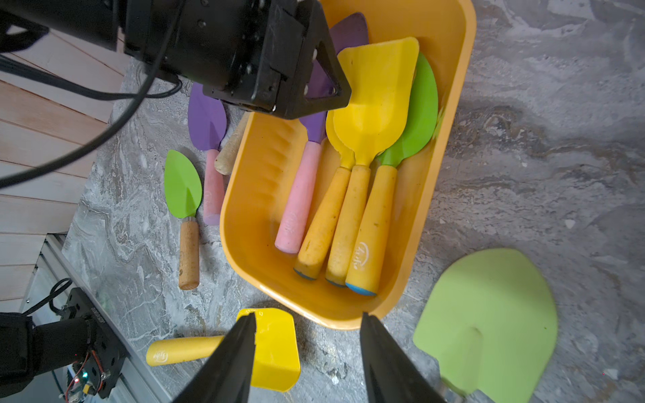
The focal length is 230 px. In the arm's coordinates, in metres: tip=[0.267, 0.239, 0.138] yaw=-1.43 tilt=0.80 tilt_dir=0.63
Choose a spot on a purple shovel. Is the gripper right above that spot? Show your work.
Purple shovel: pixel (296, 216)
Going straight down, the gripper lands at: (358, 296)
Gap right in the image ≈ -0.060 m
Gap up in the image ≈ 0.061 m
Image right, in the arm's axes = (cos(yaw), sin(yaw)) = (cos(-1.43), sin(-1.43)) = (0.140, -0.990)
Image up, in the arm's axes = (-sin(yaw), cos(yaw)) = (0.990, 0.140)
Move = gap right × image right + gap up × image up = -0.060 × (0.140, -0.990) + 0.061 × (0.990, 0.140) = (0.052, 0.068) m
New position = tip + move = (0.267, 0.239) + (0.052, 0.068) = (0.319, 0.307) m
Length of the move = √(0.052² + 0.068²) = 0.086 m
Lined up (within 0.02 m)? 0.086 ≥ 0.02, so no
